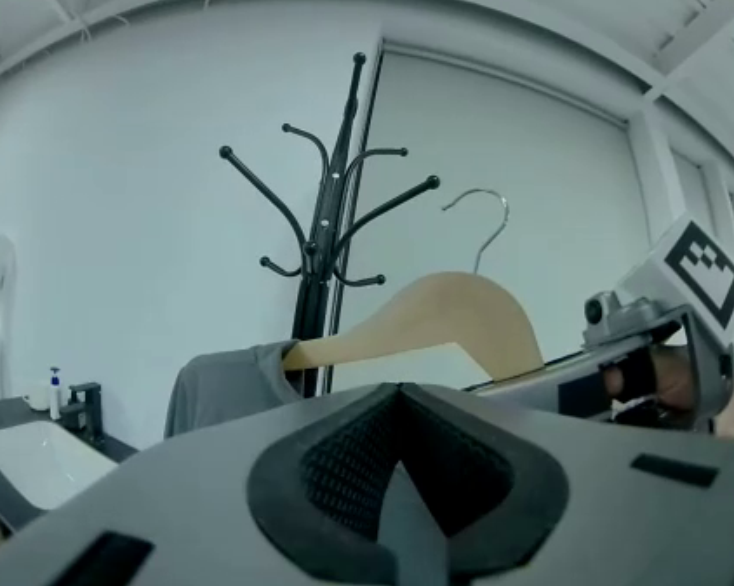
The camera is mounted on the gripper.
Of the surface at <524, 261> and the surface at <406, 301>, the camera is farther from the surface at <524, 261>.
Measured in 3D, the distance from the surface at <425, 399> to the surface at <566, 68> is 69.4 in.
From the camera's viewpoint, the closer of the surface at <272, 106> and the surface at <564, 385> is the surface at <564, 385>.
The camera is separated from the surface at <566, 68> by 33.7 in.
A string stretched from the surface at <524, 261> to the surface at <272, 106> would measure 44.2 in.
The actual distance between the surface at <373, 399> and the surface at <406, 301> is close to 3.4 in.
